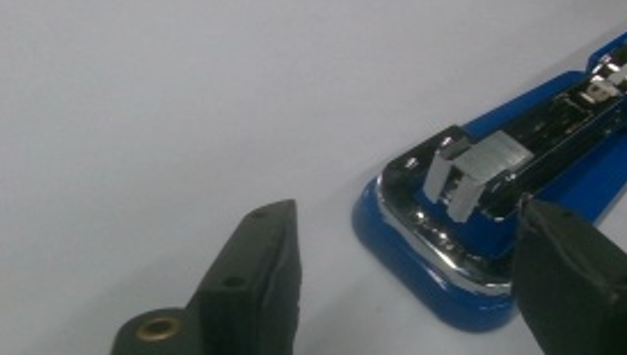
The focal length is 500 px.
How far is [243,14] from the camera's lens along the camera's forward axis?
8.98 inches

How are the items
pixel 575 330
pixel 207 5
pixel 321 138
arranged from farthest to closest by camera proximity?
1. pixel 207 5
2. pixel 321 138
3. pixel 575 330

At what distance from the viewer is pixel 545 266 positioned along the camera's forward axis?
0.08m

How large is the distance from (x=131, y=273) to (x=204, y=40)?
4.39 inches

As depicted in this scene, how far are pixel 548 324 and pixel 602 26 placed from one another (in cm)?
23.6

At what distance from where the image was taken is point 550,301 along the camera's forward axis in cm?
8.1

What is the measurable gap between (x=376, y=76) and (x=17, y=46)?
0.14m

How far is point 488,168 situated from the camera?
129mm

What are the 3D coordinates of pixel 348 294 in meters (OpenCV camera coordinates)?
(0.010, 0.033, 0.139)

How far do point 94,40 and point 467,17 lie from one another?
170mm

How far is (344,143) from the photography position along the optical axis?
18.0 centimetres

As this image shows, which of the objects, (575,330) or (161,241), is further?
(161,241)

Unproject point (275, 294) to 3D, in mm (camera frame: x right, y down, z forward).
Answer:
(-6, 18, 78)

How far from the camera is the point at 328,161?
0.17 m

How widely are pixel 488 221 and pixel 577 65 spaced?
0.467 ft

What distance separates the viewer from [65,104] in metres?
0.18

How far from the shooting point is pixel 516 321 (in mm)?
136

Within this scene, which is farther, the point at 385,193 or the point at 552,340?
the point at 385,193

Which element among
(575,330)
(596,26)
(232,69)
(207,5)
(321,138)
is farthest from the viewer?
(596,26)

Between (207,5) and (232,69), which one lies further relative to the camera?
(207,5)

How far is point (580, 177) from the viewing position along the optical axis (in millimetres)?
158

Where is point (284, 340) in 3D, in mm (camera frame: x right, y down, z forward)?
(-5, 27, 83)
